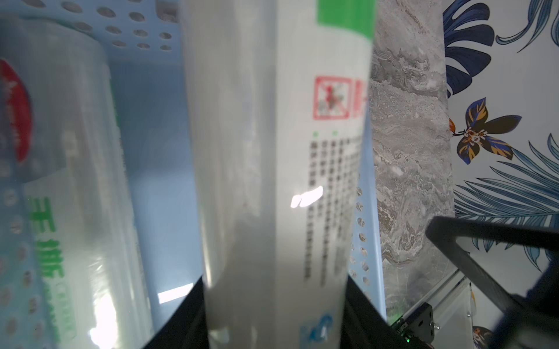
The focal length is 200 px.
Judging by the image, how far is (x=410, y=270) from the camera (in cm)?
35.7

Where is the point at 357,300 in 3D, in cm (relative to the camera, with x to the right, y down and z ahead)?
(2.9, 4.4, 6.8)

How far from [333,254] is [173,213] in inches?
6.09

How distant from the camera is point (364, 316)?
0.062m

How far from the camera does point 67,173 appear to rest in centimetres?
10.9

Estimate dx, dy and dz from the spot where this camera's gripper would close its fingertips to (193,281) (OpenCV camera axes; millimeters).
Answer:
(-77, 52, 88)

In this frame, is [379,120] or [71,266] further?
[379,120]

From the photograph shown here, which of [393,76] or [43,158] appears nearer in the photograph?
[43,158]

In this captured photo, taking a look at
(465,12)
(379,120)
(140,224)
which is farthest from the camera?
(465,12)

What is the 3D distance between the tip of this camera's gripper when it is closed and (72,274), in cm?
11.7

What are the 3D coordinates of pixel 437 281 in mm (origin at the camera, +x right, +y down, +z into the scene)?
(337, 228, 406)

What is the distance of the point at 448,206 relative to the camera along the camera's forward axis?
42.6 cm

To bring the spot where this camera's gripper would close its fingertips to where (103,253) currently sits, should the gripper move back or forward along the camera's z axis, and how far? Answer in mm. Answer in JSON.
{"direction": "forward", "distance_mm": 26}

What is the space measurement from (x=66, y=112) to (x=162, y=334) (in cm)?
12.6

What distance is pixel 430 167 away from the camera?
0.390 meters

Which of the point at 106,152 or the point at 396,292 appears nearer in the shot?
the point at 106,152

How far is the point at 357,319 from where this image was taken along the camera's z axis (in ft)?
0.203

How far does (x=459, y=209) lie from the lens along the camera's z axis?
0.493 metres

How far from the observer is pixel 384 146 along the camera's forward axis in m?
0.314

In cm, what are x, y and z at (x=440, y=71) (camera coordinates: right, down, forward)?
(34.6, -18.5, 41.0)

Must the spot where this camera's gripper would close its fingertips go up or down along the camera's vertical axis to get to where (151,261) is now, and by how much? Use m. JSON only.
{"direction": "down", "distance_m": 0.026}

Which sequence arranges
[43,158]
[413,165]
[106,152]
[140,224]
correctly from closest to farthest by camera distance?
[43,158]
[106,152]
[140,224]
[413,165]

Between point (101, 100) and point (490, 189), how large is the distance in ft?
2.284

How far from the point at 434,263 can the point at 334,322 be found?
18.69 inches

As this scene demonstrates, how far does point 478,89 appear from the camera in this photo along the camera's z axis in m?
0.437

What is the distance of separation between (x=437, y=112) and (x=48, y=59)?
549 mm

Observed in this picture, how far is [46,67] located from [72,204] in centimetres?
7.2
